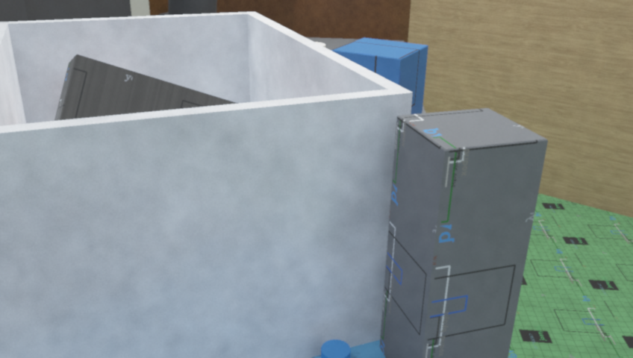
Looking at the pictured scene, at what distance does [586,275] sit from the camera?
226.0cm

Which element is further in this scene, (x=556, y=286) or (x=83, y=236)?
(x=556, y=286)

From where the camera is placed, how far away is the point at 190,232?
41.5 cm

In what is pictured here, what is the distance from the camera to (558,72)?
2.691 m

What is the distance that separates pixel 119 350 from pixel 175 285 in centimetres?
6.2

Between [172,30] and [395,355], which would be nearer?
[395,355]

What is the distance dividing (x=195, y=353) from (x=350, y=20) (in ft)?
4.741

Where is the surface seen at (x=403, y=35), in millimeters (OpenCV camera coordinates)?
(254, -420, 1765)

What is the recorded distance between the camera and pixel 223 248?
430 mm

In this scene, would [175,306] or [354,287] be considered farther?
[354,287]

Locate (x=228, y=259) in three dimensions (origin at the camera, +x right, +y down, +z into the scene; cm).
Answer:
(-6.3, 5.8, 43.5)

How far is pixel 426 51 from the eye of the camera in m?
0.617

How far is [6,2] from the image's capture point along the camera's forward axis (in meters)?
0.764

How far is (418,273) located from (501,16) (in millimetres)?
2590

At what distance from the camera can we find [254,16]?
0.741m

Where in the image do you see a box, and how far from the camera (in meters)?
(458, 233), 0.397 meters

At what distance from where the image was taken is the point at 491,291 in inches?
16.83

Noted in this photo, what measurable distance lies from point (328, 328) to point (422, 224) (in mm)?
142
